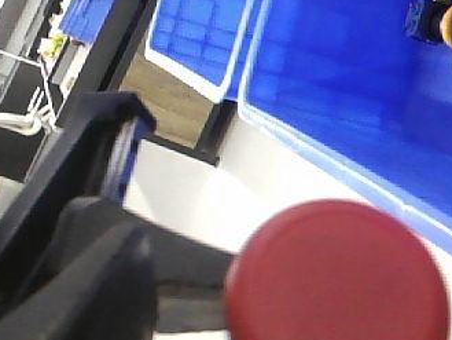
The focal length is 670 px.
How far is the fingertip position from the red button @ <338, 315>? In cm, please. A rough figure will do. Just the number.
1
